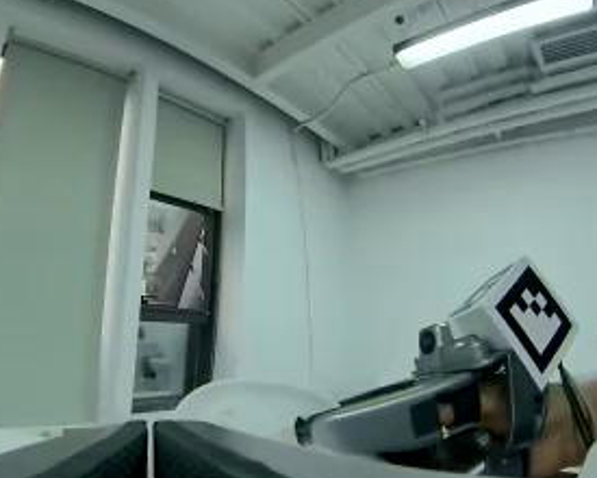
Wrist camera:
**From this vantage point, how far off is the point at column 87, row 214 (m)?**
1.41

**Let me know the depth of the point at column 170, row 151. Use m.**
1.95

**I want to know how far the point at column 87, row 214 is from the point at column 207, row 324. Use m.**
1.12

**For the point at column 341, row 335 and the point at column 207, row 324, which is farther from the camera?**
point at column 341, row 335

